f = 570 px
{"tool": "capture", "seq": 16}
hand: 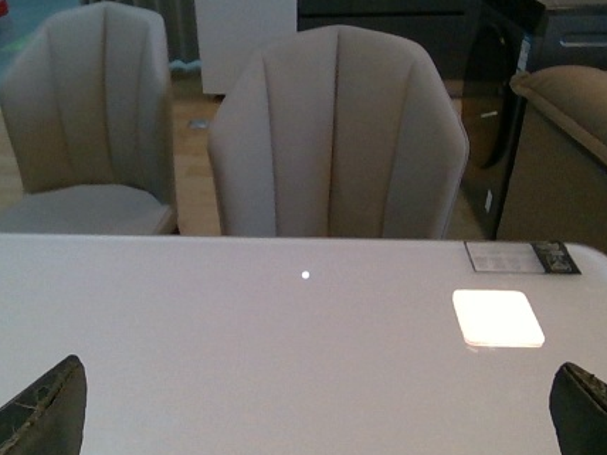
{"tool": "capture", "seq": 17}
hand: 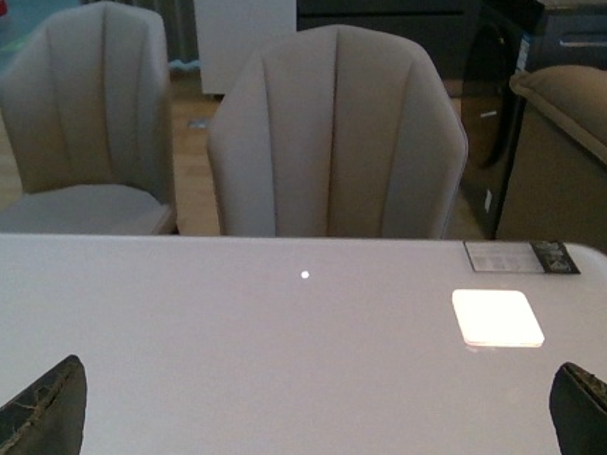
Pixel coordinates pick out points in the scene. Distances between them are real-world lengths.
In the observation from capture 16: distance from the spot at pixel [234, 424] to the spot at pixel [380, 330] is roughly 21.1 centimetres
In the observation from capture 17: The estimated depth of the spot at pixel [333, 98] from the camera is 101.9 centimetres.
